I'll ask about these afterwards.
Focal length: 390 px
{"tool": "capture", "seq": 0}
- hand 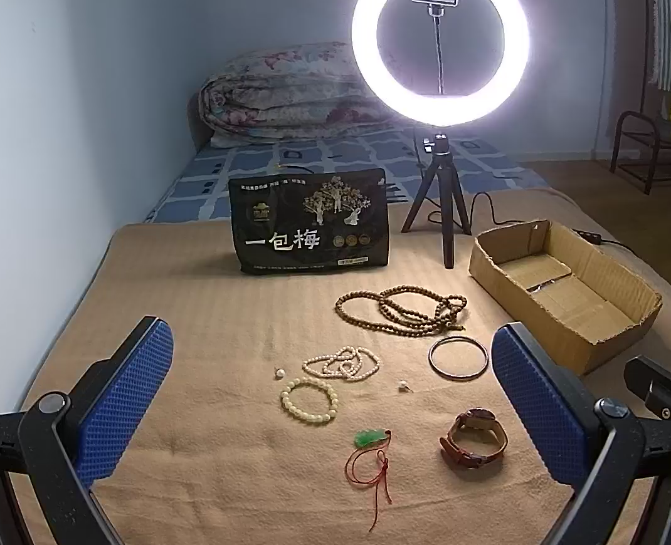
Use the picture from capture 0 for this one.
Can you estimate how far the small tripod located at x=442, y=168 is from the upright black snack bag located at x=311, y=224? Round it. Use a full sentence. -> The direct distance between the upright black snack bag located at x=311, y=224 and the small tripod located at x=442, y=168 works out to 0.22 m.
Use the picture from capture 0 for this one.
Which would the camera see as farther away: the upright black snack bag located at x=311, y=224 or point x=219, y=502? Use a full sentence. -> Given the upright black snack bag located at x=311, y=224 and point x=219, y=502, the farther one from the lens is the upright black snack bag located at x=311, y=224.
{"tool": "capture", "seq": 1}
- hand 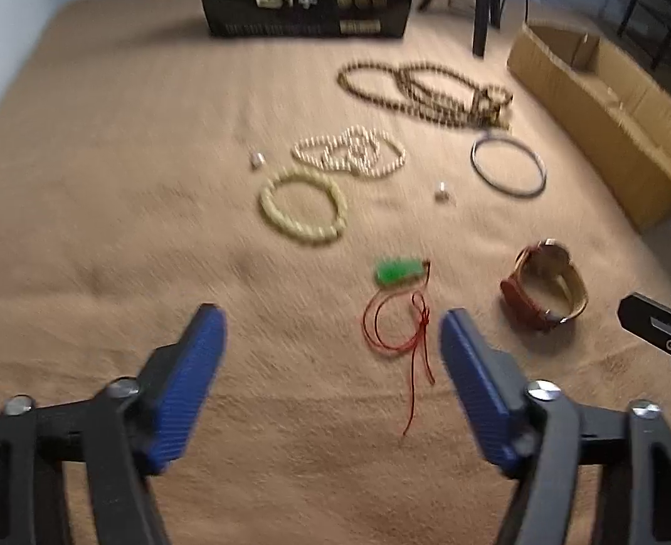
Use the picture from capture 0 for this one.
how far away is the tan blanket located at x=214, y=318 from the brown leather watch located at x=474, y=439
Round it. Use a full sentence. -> Measured in 3D, the distance from the brown leather watch located at x=474, y=439 to the tan blanket located at x=214, y=318 is 0.36 m.
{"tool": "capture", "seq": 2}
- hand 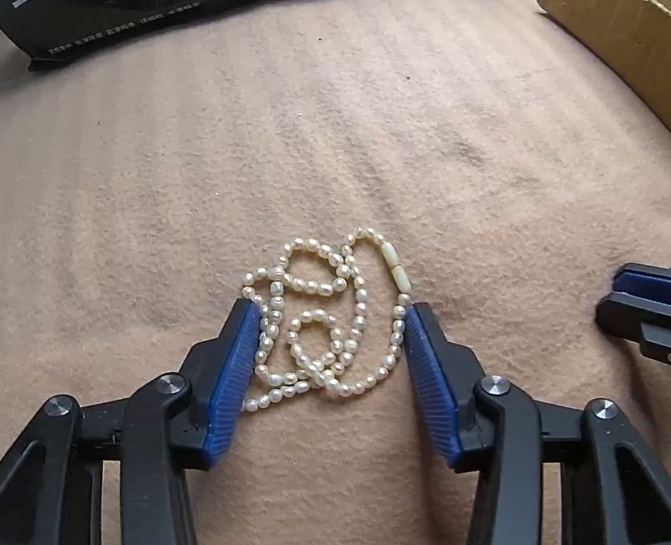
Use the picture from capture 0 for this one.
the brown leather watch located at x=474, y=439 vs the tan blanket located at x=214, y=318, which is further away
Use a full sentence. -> Ranking the brown leather watch located at x=474, y=439 and the tan blanket located at x=214, y=318 by depth, the farther comes out as the tan blanket.
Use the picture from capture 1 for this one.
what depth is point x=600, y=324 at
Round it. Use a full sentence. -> Along the camera's viewing axis, point x=600, y=324 is 0.23 m out.
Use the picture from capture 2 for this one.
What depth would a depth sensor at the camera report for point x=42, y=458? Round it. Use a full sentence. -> From where the picture was taken, point x=42, y=458 is about 0.05 m away.
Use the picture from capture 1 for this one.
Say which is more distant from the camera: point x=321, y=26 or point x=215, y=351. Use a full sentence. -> Between point x=215, y=351 and point x=321, y=26, the one that lies farther from the camera is point x=321, y=26.
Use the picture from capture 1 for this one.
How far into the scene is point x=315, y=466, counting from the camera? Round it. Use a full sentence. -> Relative to the camera, point x=315, y=466 sits at a depth of 0.19 m.
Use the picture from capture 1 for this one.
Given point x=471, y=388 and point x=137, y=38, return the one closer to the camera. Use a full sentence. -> Between point x=471, y=388 and point x=137, y=38, the one closer to the camera is point x=471, y=388.
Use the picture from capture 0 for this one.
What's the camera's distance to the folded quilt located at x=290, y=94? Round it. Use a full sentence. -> The folded quilt located at x=290, y=94 sits 1.19 m from the camera.
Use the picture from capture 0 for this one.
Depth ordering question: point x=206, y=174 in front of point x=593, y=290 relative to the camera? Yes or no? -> No
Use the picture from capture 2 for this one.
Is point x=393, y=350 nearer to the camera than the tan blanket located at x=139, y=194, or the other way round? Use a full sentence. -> Of the tan blanket located at x=139, y=194 and point x=393, y=350, nearest the camera position is point x=393, y=350.
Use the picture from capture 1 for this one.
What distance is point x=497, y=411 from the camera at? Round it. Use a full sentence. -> The distance between the camera and point x=497, y=411 comes out to 0.08 m.
